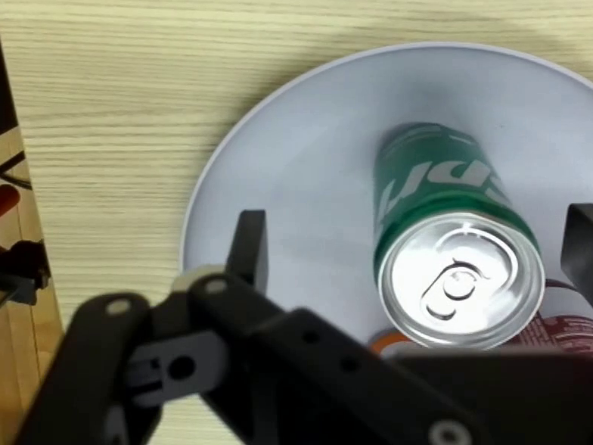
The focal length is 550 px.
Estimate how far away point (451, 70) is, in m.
0.256
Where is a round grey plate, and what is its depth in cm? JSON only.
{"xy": [574, 152], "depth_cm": 27.1}
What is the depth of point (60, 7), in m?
0.271
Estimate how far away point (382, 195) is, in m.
0.225
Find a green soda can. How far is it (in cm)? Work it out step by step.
Pixel: (460, 275)
Opposite edges: (375, 235), (533, 236)
Span in pixels = √((533 - 375)² + (236 - 235)²) = 158 px
True span ≈ 5.2 cm
Distance from the camera = focal length × true span / span in pixels = 550 × 5.2 / 158 = 18.1 cm
